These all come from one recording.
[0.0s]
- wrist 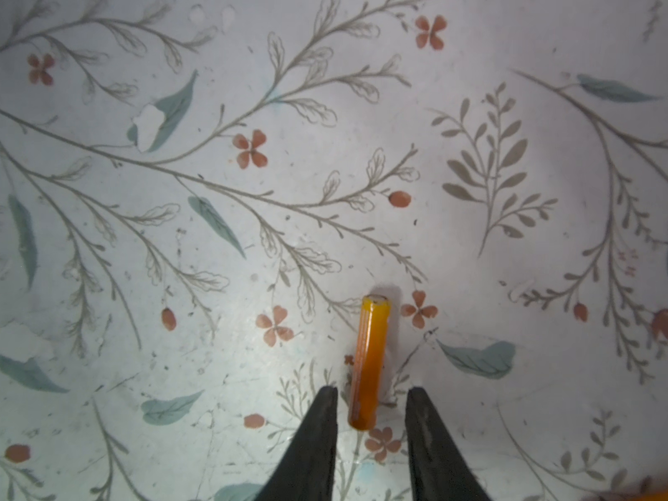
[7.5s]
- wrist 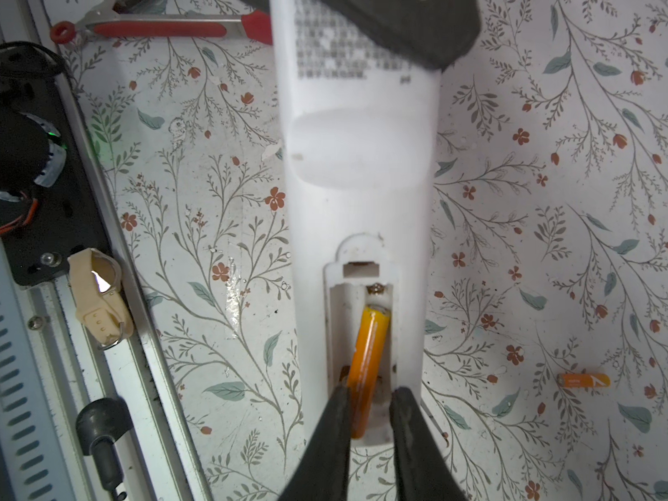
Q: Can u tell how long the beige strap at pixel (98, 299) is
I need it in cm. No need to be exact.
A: Physically, the beige strap at pixel (98, 299) is about 8 cm in length.
